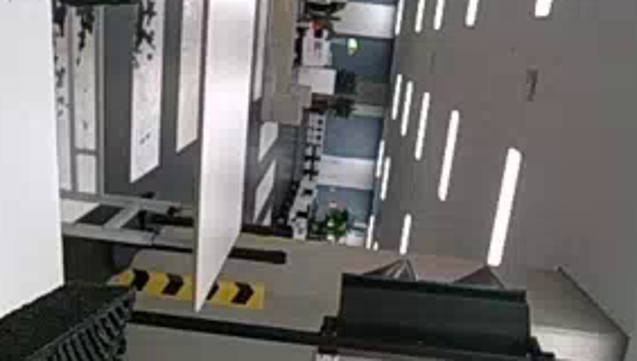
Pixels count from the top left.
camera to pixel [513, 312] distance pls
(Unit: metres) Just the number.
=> 1.872
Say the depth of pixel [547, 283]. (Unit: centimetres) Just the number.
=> 308.2
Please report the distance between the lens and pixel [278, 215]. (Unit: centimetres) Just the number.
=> 1059.1
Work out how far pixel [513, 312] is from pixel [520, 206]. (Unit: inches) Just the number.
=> 97.3
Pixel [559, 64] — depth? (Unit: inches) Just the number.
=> 143.2
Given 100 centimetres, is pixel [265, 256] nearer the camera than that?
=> no
